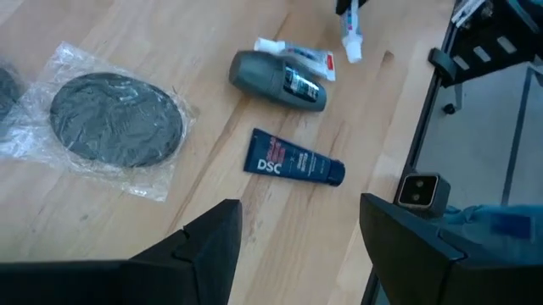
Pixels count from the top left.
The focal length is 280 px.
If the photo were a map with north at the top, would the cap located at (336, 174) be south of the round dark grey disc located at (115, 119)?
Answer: yes
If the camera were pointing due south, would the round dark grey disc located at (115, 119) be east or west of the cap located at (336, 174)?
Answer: east
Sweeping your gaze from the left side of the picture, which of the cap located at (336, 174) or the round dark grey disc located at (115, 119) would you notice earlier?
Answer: the round dark grey disc
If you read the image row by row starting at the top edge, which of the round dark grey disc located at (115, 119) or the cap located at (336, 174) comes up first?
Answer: the round dark grey disc
